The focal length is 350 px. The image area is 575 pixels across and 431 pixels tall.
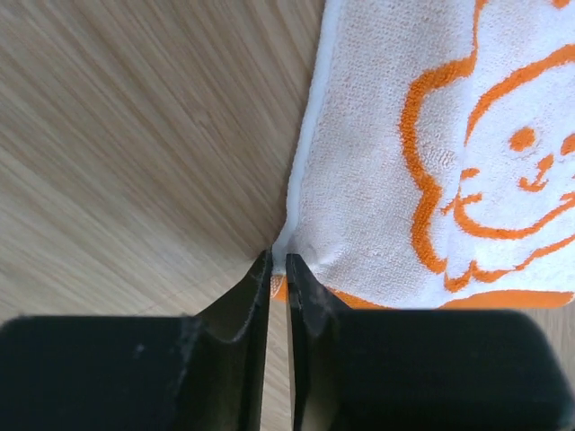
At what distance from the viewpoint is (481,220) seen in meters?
0.172

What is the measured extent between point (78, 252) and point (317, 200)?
0.090 meters

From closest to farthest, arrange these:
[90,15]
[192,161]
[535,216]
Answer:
1. [90,15]
2. [192,161]
3. [535,216]

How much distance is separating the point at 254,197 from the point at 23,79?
0.077 metres

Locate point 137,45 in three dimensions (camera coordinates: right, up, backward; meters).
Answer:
(-0.042, 0.048, -0.096)

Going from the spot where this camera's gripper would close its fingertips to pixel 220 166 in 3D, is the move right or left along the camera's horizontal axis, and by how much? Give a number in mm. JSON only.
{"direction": "left", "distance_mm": 20}

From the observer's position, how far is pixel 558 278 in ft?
0.723

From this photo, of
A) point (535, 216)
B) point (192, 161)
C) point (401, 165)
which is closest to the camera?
point (192, 161)

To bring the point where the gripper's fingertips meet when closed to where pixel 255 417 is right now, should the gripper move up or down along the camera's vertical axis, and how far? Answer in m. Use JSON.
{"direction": "down", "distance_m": 0.025}

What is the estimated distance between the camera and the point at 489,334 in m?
0.034

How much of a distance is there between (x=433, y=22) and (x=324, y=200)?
7.1 cm

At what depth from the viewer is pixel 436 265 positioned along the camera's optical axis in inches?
6.79

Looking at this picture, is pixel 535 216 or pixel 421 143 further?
pixel 535 216

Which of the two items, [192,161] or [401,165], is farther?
[401,165]

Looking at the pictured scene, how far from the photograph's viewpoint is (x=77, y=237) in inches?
4.81

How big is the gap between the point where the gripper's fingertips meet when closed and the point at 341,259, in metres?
0.028

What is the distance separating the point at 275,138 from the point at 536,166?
0.128 m

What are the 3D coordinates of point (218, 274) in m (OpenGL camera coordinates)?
(-0.030, -0.024, -0.150)

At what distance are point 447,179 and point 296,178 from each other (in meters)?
0.065

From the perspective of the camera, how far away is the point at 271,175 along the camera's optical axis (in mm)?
131

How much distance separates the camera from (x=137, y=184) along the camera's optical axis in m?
0.118

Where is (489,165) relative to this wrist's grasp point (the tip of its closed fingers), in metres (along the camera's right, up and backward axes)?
(0.092, 0.041, -0.006)

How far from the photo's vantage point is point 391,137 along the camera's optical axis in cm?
13.3

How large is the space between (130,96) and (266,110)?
0.136 ft

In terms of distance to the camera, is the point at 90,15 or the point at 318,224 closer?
the point at 90,15

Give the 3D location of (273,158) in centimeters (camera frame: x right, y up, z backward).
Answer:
(-0.5, 2.1, -12.7)

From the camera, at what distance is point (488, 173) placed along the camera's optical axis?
0.517ft
